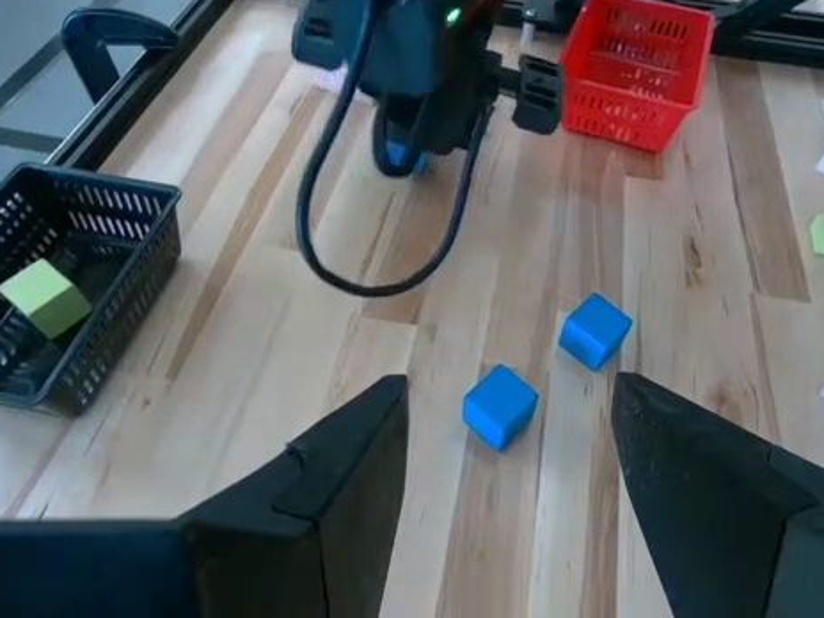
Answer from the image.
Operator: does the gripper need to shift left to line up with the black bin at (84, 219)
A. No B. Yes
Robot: B
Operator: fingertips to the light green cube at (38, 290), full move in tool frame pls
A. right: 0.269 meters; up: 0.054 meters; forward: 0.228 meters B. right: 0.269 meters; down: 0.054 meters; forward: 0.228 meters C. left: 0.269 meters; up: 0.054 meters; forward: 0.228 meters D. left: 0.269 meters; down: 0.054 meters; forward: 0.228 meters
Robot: D
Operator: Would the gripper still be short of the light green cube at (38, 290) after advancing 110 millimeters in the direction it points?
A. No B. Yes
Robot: B
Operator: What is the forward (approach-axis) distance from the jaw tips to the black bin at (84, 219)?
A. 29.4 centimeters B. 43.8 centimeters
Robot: A
